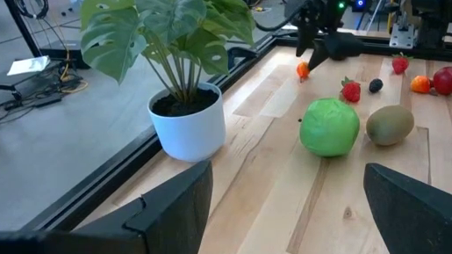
Which would be the incorrect pick if the instruction was 'take the one on the left in this view', the red apple or the dark bumpy berry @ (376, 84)? Answer: the red apple
If the picture were rotated 90 degrees to the right, would the potted plant sit above or below the dark bumpy berry? Answer: above
Going straight to the potted plant from the kiwi, does the wrist move toward the image's left or right side? Answer: left
If you push the kiwi toward the centre of the photo, on which side of it are you, right or left? Answer: right
Making a collage where they overlap and the real depth order is kept, which of the potted plant or the red apple goes behind? Answer: the red apple
If the red apple were moved to exactly where the potted plant is, would it look smaller in the photo? Answer: no
